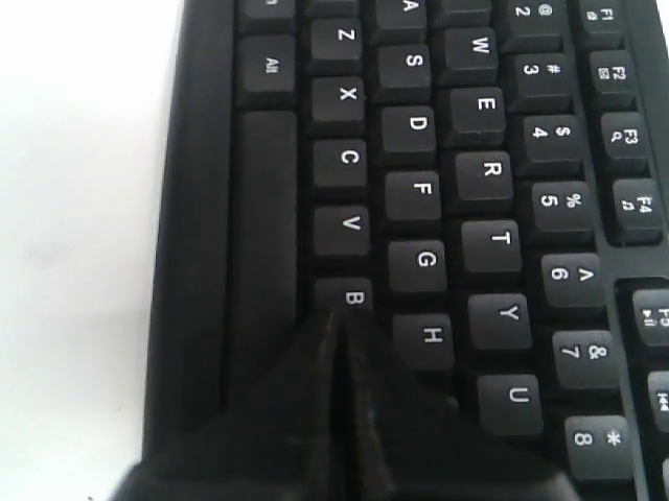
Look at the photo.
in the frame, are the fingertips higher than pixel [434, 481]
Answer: yes
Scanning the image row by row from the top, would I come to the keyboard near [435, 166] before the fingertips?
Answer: yes
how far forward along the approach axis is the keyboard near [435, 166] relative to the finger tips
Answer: ~38 mm
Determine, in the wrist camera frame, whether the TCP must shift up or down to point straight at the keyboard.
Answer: up
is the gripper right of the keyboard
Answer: no
